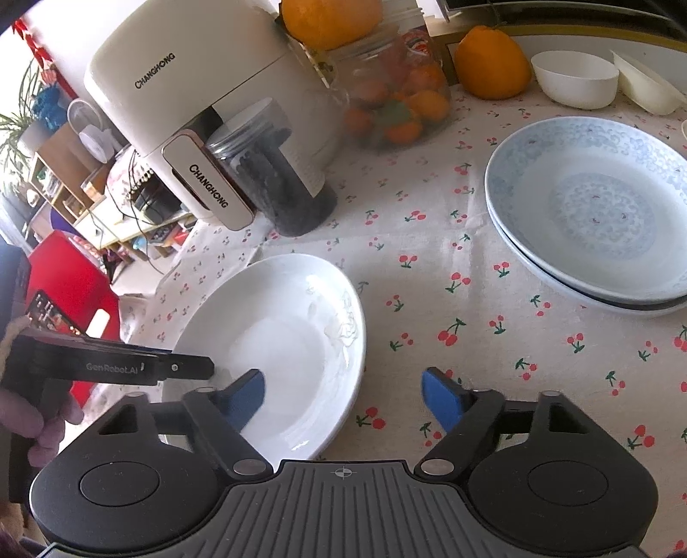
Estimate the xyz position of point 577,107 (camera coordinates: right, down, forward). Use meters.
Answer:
(0.253, -0.207, 0.232)

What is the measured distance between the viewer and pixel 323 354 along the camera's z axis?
0.203 metres

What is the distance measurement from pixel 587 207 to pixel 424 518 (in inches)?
8.80

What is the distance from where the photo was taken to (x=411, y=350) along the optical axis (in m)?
0.182

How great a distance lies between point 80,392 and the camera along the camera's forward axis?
0.405 m

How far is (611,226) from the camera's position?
0.500 ft

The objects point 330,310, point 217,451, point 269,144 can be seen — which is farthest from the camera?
point 269,144

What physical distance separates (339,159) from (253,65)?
5.89 inches

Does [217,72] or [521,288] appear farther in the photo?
[217,72]

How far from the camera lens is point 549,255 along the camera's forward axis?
0.161 metres

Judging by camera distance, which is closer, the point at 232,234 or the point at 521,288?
the point at 521,288

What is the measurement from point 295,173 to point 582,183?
232 mm

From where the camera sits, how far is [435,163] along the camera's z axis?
269 mm

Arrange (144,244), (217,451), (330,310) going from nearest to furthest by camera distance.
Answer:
(217,451)
(330,310)
(144,244)

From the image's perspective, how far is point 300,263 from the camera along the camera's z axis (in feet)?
0.761

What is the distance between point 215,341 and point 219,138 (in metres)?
0.166

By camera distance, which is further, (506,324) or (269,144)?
(269,144)

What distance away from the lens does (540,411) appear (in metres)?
0.071

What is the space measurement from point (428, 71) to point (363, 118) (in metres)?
0.092

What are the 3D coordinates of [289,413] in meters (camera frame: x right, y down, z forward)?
(-0.035, 0.072, 0.189)

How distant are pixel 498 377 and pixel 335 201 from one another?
21.9 centimetres

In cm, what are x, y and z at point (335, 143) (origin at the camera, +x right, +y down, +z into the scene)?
(-1.1, -18.1, 34.5)

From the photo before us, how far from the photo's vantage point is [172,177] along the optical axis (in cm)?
31.6
